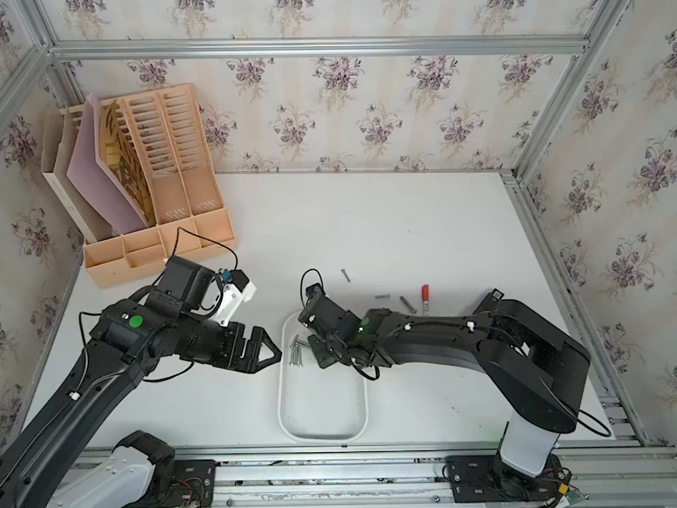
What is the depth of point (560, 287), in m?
1.03
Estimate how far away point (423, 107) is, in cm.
113.0
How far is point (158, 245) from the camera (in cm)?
98.9
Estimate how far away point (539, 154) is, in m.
1.20
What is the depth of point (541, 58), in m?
1.03
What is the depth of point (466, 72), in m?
1.05
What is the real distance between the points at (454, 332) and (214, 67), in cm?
81.1
